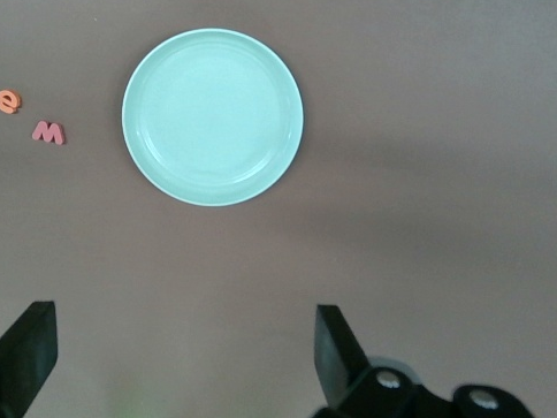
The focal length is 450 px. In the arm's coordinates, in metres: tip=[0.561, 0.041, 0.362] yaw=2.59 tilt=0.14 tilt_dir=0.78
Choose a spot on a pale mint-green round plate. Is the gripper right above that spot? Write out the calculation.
Pale mint-green round plate: at (212, 109)
Where the gripper would land: (216, 126)
Offset right in the picture ≈ -0.005 m
Offset up in the picture ≈ 0.019 m
Picture right, in the arm's axes = (cos(yaw), sin(yaw)) = (cos(2.59), sin(2.59)) = (-0.852, 0.524)
Picture up, in the arm's axes = (-sin(yaw), cos(yaw)) = (-0.524, -0.852)
Move = offset right · picture right + offset up · picture up = -0.005 · (-0.852, 0.524) + 0.019 · (-0.524, -0.852) = (-0.006, -0.019) m
Goal = tip + move = (0.561, 0.041) + (-0.006, -0.019) = (0.555, 0.022) m
Length of the move = √((-0.006)² + (-0.019)²) = 0.01992 m
Lined up (within 0.02 m)? 0.01992 < 0.02, so yes
